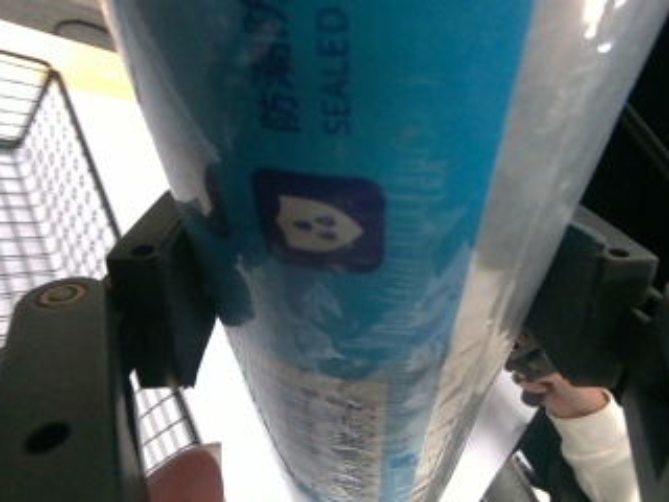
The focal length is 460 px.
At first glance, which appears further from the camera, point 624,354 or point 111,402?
point 624,354

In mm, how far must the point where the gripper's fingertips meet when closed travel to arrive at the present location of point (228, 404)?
278

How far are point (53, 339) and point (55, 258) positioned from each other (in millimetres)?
349

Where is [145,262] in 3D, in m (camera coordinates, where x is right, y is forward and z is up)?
(-0.031, 0.075, -0.002)

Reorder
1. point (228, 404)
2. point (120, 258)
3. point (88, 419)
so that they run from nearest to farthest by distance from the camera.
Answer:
point (88, 419) → point (120, 258) → point (228, 404)

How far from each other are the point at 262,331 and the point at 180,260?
2.0cm

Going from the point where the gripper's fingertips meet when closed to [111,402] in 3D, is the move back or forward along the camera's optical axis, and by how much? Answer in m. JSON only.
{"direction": "back", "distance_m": 0.052}

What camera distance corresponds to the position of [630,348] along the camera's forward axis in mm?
80

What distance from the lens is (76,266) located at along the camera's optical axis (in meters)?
0.35

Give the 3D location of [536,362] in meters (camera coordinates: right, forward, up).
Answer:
(0.213, 0.476, -0.118)

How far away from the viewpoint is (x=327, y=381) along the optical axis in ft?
0.27

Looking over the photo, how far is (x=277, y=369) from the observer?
3.34 inches

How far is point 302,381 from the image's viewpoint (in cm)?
8.4

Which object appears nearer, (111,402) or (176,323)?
(111,402)

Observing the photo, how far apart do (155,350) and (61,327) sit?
1.8cm

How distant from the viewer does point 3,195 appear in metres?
0.37

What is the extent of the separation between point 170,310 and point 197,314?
0.034 ft

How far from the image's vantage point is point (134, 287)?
3.05 inches

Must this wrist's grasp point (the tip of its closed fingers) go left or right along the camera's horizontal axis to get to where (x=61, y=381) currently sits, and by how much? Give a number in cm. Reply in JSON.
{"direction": "left", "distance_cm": 4.1}

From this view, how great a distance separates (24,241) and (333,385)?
37.0 cm

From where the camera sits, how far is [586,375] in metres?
0.09

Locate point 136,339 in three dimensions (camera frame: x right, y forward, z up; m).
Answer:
(-0.036, 0.082, -0.016)

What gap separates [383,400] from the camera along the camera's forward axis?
0.08 meters

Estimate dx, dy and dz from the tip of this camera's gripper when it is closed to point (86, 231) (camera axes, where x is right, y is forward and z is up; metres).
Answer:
(-0.196, 0.242, 0.011)

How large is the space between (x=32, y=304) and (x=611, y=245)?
99 mm

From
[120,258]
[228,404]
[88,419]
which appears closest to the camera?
[88,419]
